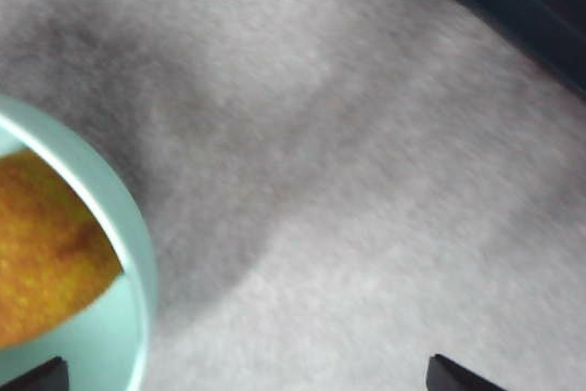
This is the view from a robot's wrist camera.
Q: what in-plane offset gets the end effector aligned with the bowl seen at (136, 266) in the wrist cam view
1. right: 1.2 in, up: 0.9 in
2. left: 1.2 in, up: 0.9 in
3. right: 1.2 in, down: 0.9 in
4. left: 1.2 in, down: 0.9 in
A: 2
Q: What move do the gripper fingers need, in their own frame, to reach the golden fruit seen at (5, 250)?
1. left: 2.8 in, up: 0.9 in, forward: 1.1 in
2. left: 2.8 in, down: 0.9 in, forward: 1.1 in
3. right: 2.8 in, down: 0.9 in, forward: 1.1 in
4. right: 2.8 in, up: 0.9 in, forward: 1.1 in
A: 1
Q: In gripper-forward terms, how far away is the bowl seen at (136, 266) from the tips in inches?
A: 0.6 in
